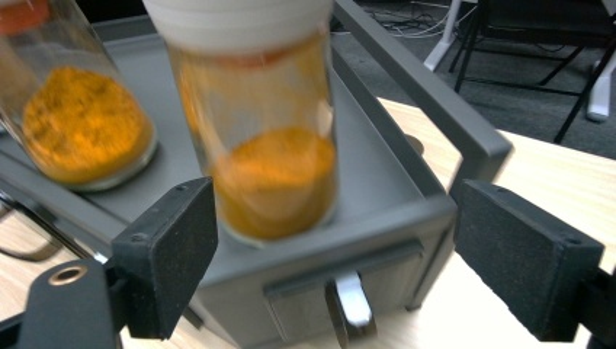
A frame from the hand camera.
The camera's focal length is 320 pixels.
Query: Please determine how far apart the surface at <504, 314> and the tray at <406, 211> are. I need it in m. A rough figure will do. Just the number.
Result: 0.15
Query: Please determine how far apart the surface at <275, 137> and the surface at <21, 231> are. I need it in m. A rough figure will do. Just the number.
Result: 0.31
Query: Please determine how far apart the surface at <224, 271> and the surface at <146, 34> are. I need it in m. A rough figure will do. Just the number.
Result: 0.28
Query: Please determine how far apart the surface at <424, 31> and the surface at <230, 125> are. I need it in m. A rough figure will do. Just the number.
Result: 2.00
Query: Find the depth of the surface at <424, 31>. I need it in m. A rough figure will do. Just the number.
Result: 1.81
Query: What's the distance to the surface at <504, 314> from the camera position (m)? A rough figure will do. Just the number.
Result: 0.22
